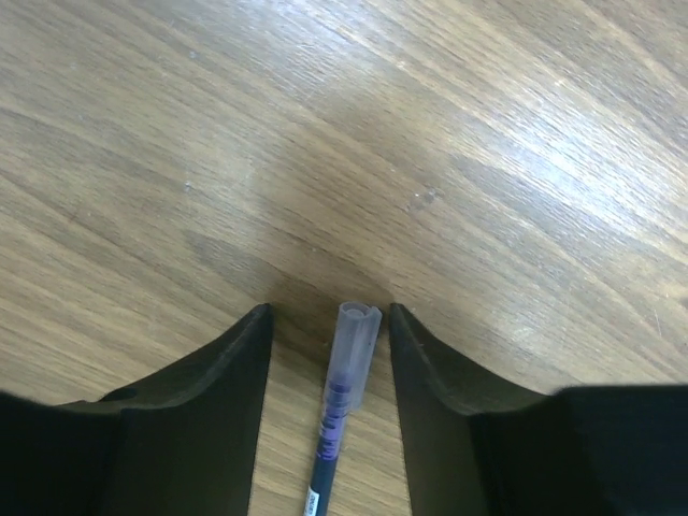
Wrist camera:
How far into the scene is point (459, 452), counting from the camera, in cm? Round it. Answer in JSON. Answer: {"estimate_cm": 6}
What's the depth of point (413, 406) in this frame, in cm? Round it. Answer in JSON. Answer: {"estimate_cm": 10}
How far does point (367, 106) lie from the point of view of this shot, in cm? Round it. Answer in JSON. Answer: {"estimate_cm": 13}
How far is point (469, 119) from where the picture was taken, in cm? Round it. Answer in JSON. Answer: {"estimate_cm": 13}
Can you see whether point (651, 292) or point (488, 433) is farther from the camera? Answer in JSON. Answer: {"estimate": "point (651, 292)"}
